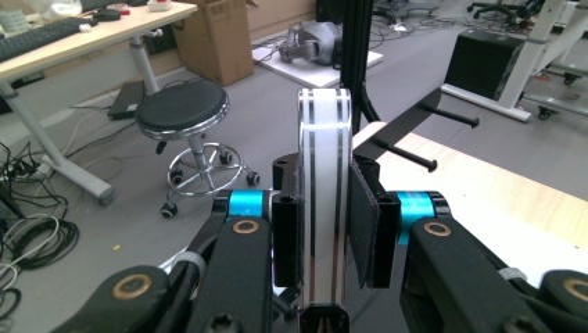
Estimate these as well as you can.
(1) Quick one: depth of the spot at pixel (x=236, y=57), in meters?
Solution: 2.190 m.
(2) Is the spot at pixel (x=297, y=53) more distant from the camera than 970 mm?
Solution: Yes.
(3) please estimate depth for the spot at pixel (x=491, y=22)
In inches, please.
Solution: 114.7 in.
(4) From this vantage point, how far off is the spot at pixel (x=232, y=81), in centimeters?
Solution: 226.1 cm.
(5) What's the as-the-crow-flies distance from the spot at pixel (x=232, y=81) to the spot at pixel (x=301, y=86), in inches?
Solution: 21.2 in.
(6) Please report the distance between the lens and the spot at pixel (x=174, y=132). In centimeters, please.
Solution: 95.8 cm.
